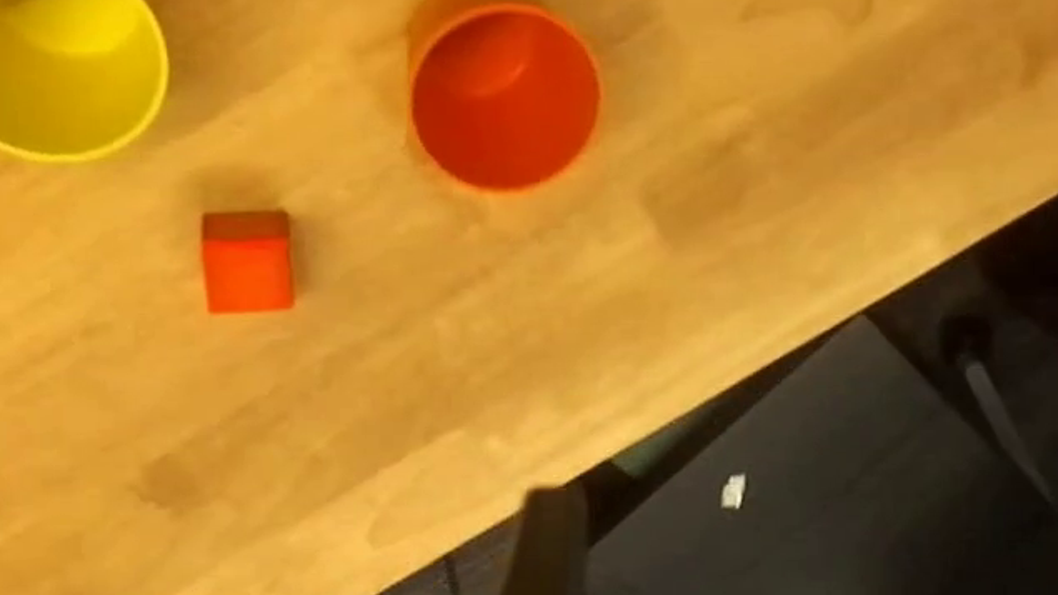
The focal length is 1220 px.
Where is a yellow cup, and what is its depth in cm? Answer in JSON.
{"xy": [42, 57], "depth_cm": 49.1}
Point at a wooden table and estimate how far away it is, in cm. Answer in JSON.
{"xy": [757, 324], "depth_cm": 67.1}
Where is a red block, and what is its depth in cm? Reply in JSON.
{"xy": [249, 267], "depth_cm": 53.9}
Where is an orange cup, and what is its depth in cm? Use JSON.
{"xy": [507, 104], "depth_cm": 54.7}
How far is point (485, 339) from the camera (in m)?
0.629
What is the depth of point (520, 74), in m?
0.550
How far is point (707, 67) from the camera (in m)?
0.582
